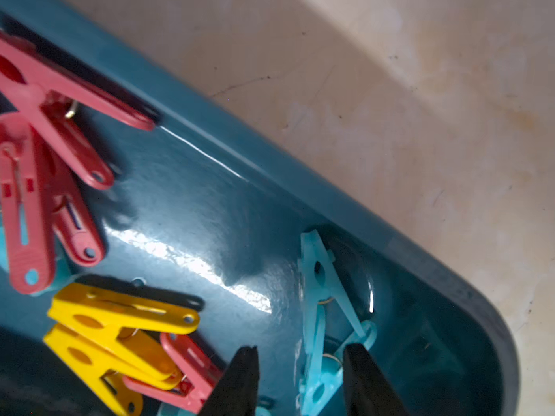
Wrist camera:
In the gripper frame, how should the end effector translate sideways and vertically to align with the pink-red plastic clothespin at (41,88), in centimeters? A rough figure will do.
Shift 8 cm left and 8 cm up.
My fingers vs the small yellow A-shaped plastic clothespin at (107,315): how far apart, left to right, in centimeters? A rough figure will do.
Best guess: 8 cm left.
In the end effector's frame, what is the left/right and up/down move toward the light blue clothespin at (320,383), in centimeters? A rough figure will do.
Shift 1 cm right and 4 cm down.
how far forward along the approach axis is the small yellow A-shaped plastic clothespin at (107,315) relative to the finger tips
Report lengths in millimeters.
19 mm in the pointing direction.
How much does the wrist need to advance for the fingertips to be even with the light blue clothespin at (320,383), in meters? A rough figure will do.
Roughly 0.02 m ahead of the tips.
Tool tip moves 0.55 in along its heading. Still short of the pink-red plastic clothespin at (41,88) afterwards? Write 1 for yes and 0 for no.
1
